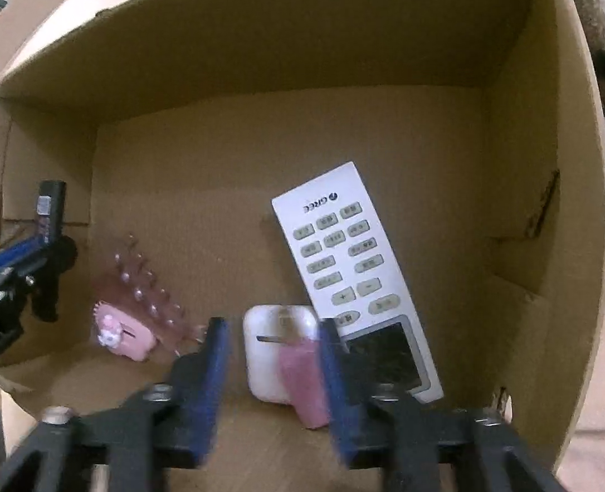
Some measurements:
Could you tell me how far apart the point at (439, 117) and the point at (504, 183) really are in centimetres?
Approx. 4.9 centimeters
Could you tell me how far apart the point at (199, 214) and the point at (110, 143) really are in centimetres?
Approx. 10.3 centimeters
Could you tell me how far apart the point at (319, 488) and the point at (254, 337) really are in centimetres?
Approx. 8.3 centimeters
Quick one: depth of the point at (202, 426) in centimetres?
Approx. 6.9 centimeters
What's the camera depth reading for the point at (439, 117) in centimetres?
Approx. 15.7 centimeters
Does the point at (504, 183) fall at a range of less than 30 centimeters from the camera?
Yes
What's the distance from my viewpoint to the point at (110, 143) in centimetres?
Approx. 22.1 centimeters
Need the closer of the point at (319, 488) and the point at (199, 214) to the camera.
The point at (319, 488)
